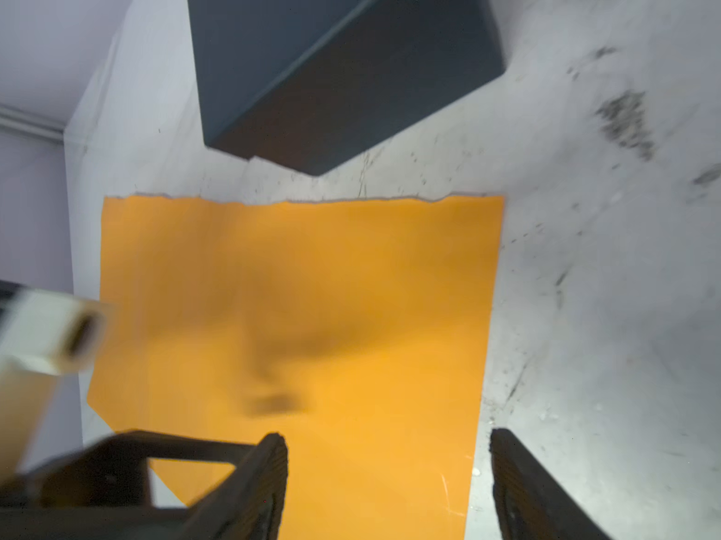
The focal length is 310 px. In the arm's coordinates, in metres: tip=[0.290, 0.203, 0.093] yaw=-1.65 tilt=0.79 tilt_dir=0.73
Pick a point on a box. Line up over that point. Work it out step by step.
Box: at (330, 72)
Where the gripper would land: (471, 381)
Offset right in the picture: about -0.029 m
Offset up in the picture: about 0.123 m
Picture right, in the arm's axes = (cos(yaw), sin(yaw)) = (cos(-1.65), sin(-1.65)) = (-0.079, -0.997)
Picture up, in the arm's axes = (-sin(yaw), cos(yaw)) = (0.997, -0.079)
Move = offset right * picture right + offset up * picture up = -0.029 * (-0.079, -0.997) + 0.123 * (0.997, -0.079) = (0.125, 0.019) m
New position = tip + move = (0.290, 0.203) + (0.125, 0.019) = (0.415, 0.222) m
Length of the move = sqrt(0.125^2 + 0.019^2) = 0.126 m
Lined up before moving (within 0.02 m)? 0.126 >= 0.02, so no
